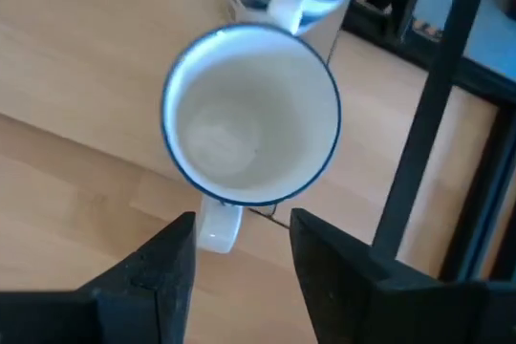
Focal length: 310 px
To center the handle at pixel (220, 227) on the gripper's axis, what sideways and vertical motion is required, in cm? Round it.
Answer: 1 centimetre left, 2 centimetres down
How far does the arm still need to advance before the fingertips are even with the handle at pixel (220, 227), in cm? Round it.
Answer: Roughly 4 centimetres
